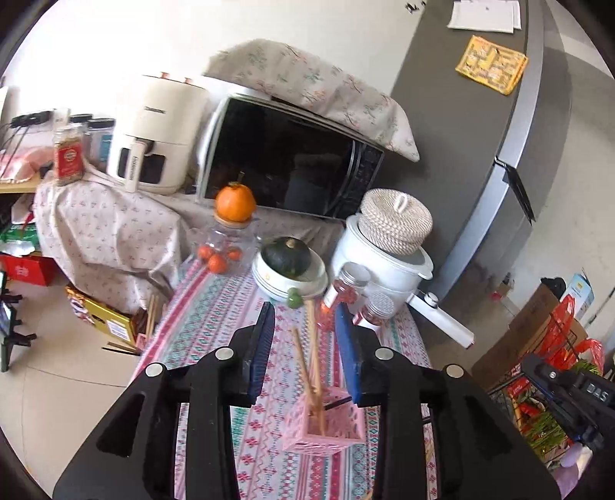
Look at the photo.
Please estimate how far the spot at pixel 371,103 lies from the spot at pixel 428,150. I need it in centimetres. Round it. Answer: Just about 30 centimetres.
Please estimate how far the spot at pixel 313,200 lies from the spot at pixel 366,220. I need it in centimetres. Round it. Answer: Just about 21 centimetres.
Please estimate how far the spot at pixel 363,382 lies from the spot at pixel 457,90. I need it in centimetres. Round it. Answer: Just about 89 centimetres.
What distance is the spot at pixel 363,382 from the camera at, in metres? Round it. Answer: Approximately 0.07 metres.
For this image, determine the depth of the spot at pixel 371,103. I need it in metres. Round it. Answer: That's 0.50 metres.
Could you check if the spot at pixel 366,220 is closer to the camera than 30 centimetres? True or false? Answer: False.
